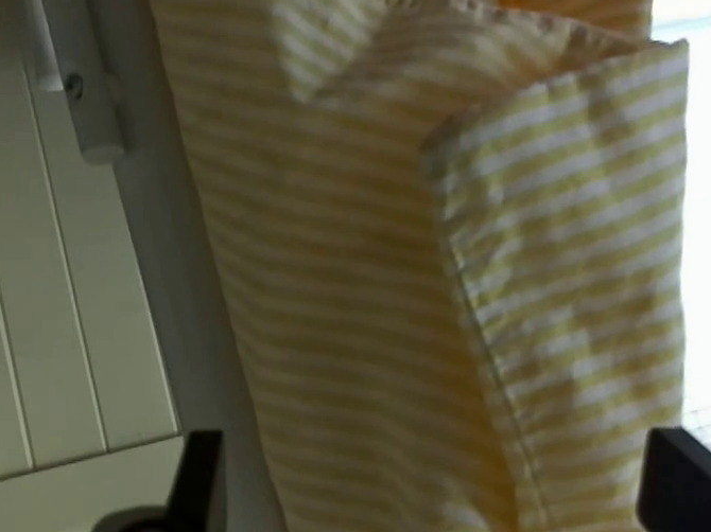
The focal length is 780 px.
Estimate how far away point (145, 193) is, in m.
0.29
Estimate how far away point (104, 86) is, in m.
0.28
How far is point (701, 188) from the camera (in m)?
1.01
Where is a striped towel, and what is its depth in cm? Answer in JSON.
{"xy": [534, 341], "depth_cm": 21.2}
